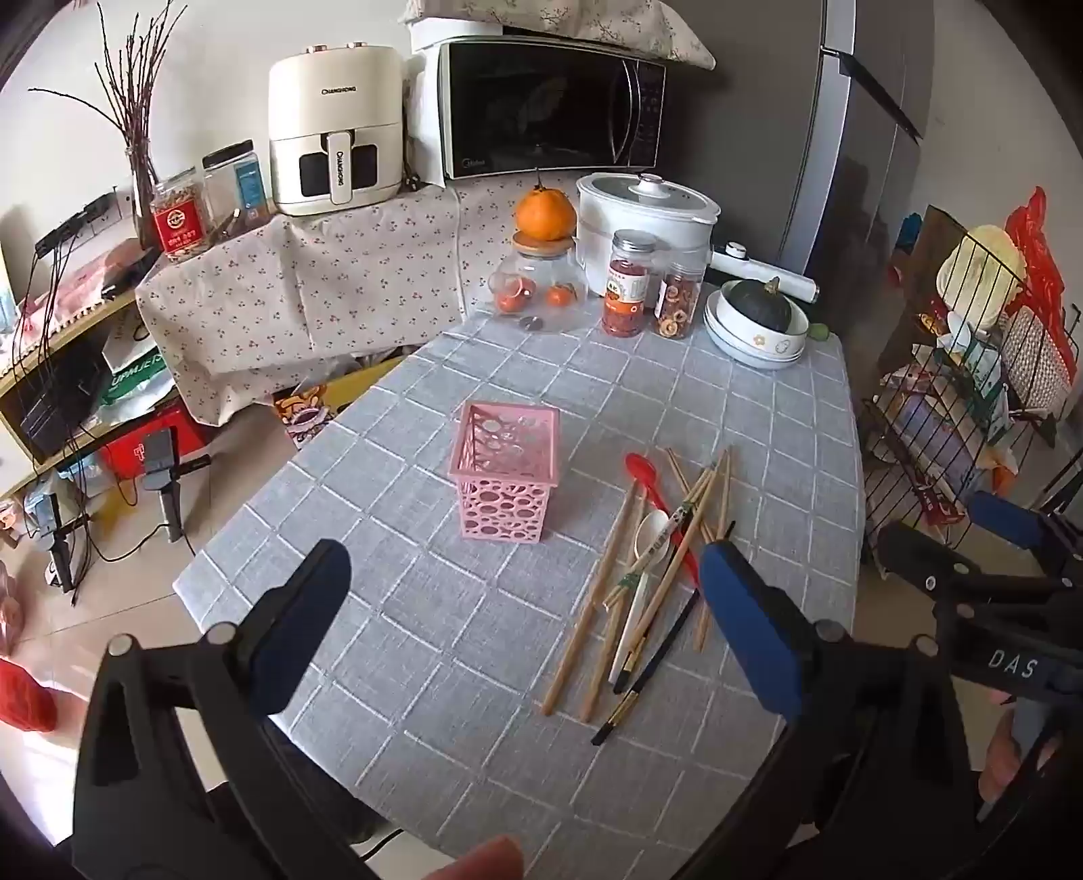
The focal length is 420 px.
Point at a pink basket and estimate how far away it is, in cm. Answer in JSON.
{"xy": [505, 444], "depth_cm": 36.1}
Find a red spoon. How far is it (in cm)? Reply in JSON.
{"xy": [637, 466], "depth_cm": 40.9}
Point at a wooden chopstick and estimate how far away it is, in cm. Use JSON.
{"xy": [600, 581], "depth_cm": 32.6}
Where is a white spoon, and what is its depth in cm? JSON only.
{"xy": [656, 520], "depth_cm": 35.6}
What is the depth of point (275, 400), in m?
0.650
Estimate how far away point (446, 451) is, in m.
0.424
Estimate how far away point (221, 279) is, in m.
0.512
